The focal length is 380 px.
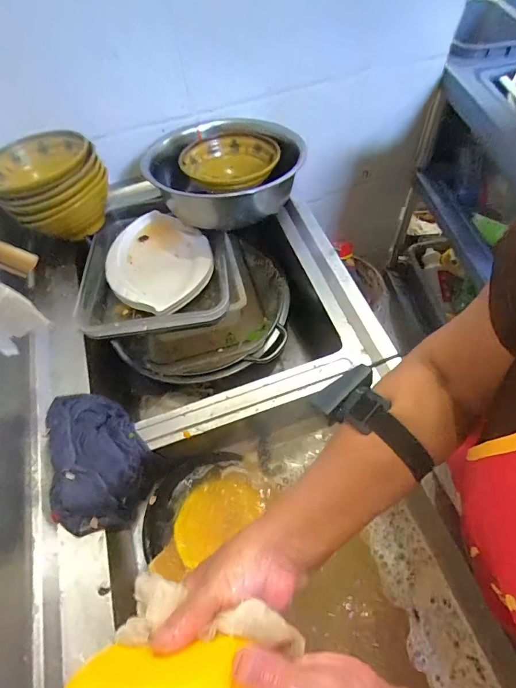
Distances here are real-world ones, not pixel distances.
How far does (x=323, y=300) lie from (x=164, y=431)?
1.137 ft

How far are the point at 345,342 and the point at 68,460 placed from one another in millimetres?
438

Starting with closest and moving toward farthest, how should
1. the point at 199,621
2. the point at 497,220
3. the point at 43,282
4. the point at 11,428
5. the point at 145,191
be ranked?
the point at 199,621 < the point at 11,428 < the point at 43,282 < the point at 145,191 < the point at 497,220

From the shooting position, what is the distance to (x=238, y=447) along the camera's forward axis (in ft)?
2.163

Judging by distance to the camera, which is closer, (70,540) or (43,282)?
(70,540)

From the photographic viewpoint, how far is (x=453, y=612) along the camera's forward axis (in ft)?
1.730

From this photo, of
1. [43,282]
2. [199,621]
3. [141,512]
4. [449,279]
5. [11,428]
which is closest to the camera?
[199,621]

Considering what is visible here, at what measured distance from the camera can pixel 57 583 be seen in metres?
0.469

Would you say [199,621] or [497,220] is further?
[497,220]

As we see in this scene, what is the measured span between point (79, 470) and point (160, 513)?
0.553 feet

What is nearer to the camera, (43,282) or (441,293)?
(43,282)

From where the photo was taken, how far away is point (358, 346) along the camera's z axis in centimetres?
60.6

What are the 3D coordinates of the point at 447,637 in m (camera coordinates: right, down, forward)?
(0.256, 0.395, 0.513)

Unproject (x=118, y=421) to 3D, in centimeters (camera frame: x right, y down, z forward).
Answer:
(-20.9, 11.5, 56.8)

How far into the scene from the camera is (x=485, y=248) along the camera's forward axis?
1.031 meters

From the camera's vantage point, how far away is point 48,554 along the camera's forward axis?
0.484 meters

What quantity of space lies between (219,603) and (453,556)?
424 millimetres

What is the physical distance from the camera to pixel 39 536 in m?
0.490

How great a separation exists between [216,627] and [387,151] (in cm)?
145.0

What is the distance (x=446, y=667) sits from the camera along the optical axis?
1.602 feet

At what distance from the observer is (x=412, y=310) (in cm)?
129.0

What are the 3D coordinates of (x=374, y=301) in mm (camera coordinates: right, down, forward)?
(391, -143, 1273)

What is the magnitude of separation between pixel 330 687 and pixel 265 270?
684 millimetres
